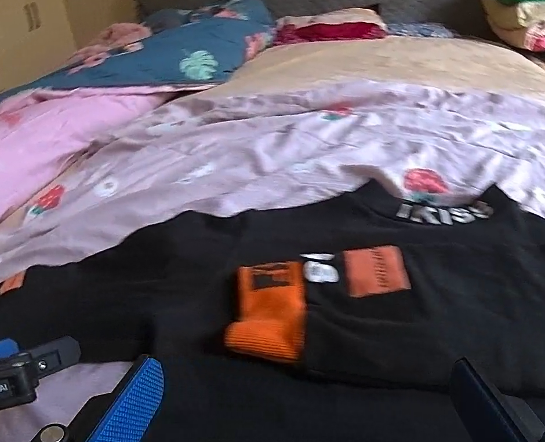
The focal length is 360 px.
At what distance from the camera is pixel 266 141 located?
507mm

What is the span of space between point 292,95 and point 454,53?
2.890 ft

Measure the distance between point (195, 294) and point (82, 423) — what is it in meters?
0.206

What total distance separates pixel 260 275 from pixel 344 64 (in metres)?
0.919

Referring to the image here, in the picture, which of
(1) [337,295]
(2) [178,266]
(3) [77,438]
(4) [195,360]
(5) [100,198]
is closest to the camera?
(3) [77,438]

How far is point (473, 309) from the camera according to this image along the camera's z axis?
21.9 centimetres

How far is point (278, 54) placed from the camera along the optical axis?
4.234ft

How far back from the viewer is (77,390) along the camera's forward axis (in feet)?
0.739

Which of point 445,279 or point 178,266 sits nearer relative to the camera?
point 445,279

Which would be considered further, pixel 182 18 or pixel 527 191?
pixel 182 18

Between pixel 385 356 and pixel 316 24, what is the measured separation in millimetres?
1667

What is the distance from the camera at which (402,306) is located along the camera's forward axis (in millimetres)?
230

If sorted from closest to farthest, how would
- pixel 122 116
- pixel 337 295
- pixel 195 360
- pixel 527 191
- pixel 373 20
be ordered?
pixel 195 360, pixel 337 295, pixel 527 191, pixel 122 116, pixel 373 20

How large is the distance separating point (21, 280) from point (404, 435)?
15.92 inches

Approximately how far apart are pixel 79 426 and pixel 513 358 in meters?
0.239

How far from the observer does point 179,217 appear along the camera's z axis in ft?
1.101

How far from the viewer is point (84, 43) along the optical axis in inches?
88.53

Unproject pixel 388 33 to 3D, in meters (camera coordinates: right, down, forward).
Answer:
(0.525, -0.915, 1.479)

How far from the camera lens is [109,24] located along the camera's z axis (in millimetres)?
2113

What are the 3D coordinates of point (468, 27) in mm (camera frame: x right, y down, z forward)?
(1002, -1077, 1491)

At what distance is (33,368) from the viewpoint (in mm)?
149

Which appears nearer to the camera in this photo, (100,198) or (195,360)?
(195,360)

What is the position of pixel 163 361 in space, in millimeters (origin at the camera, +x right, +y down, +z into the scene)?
(-74, 90, 214)
